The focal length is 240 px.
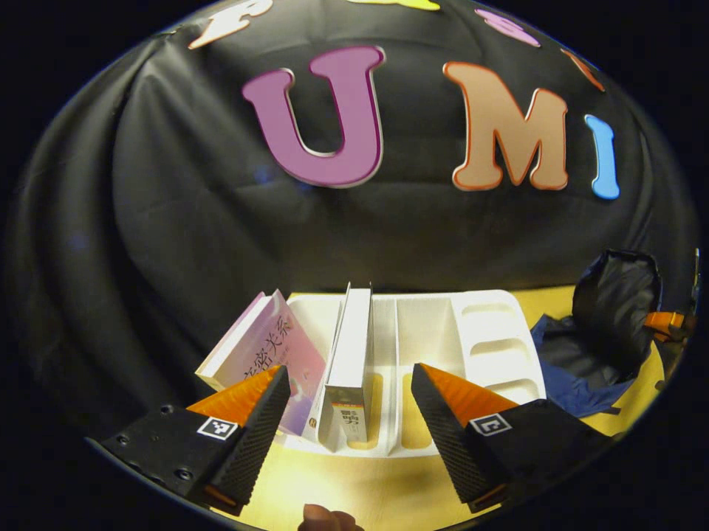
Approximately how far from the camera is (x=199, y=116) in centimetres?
32.0

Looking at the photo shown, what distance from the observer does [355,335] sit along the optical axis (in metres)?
0.191

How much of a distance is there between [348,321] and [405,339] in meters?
0.201

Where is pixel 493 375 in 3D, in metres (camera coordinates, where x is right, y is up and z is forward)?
(0.167, -0.147, 0.218)

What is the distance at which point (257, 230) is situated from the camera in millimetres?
529

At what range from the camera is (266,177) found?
1.460ft

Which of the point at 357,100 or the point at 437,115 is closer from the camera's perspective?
the point at 357,100

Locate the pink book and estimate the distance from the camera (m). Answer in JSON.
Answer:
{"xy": [261, 346], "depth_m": 0.217}

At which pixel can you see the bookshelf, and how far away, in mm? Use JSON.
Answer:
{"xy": [497, 339], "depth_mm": 250}

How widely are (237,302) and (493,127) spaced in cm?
73.4

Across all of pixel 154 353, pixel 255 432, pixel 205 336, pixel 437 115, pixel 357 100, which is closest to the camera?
pixel 255 432

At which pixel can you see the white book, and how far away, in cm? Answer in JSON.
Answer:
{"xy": [349, 354], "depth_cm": 17.0}

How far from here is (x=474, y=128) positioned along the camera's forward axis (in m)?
0.303

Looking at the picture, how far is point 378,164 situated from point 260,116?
0.267 meters

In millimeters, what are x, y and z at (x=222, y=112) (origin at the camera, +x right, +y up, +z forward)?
(-267, 362, 331)

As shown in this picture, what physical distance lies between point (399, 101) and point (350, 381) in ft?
1.489

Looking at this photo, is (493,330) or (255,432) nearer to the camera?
(255,432)

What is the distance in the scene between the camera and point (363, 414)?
169mm

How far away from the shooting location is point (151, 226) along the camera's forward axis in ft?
1.227

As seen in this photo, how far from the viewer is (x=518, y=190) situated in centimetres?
38.7
